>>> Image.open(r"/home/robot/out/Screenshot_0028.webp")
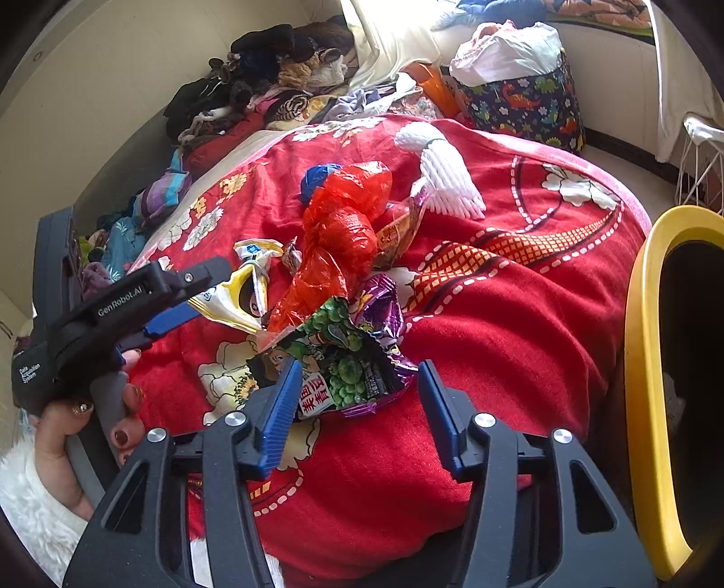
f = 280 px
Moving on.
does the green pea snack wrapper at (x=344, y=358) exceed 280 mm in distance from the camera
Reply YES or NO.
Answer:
NO
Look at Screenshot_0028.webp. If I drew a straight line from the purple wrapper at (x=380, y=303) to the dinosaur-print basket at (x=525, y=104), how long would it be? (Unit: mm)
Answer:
1058 mm
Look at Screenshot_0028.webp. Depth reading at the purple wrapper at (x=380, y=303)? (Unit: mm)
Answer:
150 mm
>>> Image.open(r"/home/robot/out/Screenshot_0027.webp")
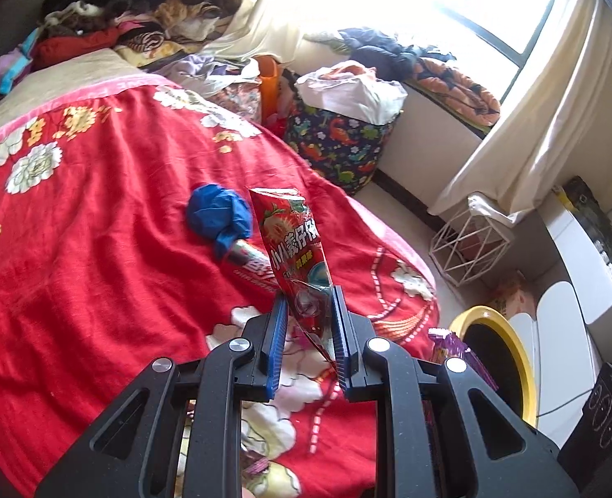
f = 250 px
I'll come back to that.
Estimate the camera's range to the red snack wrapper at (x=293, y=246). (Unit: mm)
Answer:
114 mm
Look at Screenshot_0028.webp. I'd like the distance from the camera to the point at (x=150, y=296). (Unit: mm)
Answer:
112 mm
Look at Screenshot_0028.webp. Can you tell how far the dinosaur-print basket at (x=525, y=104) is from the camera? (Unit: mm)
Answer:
688 mm
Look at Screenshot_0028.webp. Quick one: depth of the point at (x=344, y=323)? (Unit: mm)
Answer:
127 mm
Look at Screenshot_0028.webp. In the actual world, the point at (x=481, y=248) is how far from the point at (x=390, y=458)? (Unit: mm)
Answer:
144 mm
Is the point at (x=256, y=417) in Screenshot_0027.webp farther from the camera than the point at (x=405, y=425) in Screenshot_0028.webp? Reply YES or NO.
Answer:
YES
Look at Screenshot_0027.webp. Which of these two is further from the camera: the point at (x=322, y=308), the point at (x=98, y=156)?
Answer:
the point at (x=98, y=156)
